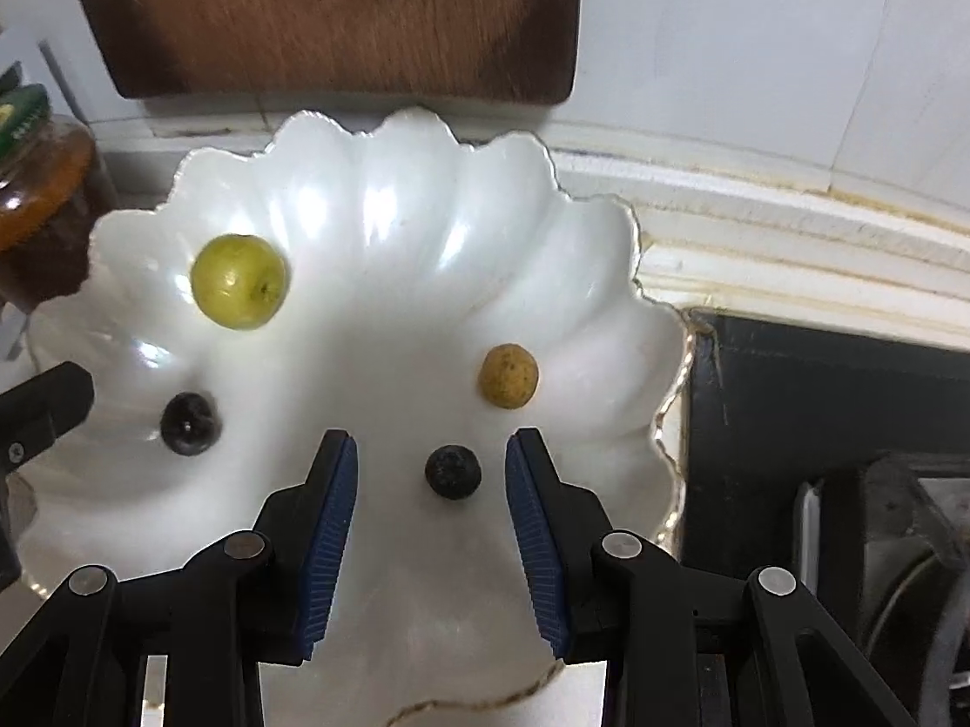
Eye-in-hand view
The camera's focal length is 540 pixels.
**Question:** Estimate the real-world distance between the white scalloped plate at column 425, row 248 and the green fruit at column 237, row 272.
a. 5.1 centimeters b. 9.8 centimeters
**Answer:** b

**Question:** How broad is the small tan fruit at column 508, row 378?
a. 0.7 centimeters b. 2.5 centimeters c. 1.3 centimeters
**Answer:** b

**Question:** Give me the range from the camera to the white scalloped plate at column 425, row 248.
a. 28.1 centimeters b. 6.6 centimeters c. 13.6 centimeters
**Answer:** a

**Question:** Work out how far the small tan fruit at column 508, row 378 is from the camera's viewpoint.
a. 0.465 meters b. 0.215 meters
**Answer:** b

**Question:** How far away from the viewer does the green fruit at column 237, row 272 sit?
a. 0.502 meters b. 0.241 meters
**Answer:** b

